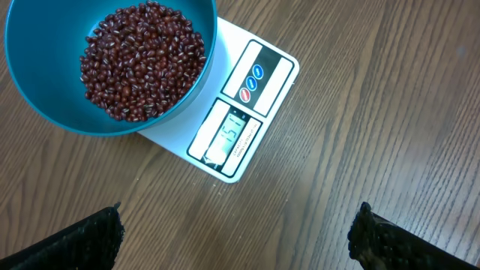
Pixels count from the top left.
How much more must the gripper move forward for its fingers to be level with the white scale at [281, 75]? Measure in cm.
Still 19.0 cm.

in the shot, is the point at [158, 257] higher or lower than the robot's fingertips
The point at [158, 257] is lower in the shot.

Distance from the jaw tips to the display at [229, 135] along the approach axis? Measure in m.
I'd say 0.157 m.

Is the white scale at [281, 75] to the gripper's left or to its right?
I'm going with right.

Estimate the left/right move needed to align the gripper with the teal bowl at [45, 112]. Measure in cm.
About 14.4 cm left.

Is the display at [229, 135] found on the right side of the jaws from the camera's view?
No

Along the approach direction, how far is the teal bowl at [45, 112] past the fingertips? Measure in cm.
Close to 9.6 cm.

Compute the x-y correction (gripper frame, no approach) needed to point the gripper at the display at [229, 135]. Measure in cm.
You'd move 1.2 cm left and 3.9 cm down.

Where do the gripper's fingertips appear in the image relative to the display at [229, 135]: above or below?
In the image, the gripper's fingertips are below the display at [229, 135].

